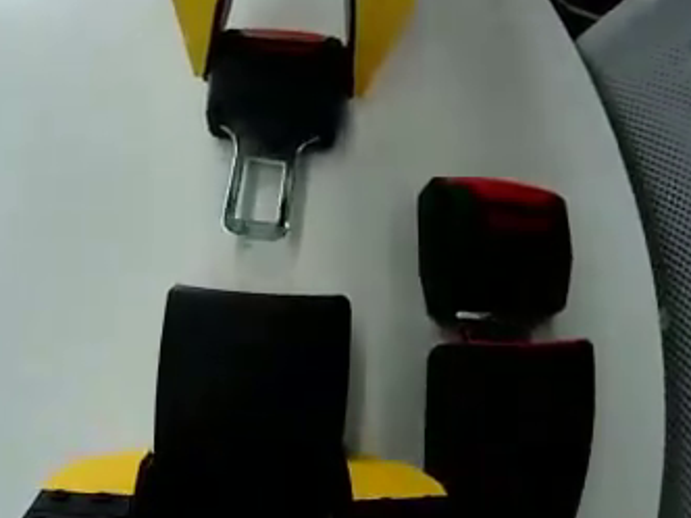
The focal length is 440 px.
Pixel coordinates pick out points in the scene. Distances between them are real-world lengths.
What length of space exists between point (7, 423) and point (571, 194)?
0.774 ft

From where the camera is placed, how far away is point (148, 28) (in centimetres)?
17.1

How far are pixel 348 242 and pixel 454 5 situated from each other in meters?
0.156

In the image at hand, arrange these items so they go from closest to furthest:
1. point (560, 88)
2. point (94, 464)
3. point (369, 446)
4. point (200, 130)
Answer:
1. point (94, 464)
2. point (369, 446)
3. point (200, 130)
4. point (560, 88)

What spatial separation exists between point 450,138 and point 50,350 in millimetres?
170

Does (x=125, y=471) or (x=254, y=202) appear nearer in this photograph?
(x=125, y=471)

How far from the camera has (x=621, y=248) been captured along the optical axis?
0.570ft

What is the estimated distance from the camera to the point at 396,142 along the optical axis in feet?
0.553

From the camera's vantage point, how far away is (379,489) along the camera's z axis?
0.089m

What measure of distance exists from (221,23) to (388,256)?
103mm

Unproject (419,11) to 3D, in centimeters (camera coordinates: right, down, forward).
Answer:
(4.4, -12.5, 20.1)

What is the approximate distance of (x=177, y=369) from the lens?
0.095 meters

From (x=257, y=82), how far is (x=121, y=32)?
8.9 cm

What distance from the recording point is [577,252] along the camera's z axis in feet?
0.551

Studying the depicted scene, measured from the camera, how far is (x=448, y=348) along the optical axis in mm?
121

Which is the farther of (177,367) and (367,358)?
(367,358)

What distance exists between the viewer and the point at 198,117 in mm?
158

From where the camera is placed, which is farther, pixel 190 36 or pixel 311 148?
pixel 311 148

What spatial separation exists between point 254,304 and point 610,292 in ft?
0.494

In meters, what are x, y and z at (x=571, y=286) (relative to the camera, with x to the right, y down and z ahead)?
(0.092, 0.011, 0.162)

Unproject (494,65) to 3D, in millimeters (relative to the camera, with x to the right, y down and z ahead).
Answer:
(78, -92, 196)

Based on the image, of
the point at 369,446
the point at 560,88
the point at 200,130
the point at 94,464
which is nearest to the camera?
the point at 94,464

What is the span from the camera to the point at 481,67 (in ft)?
0.634
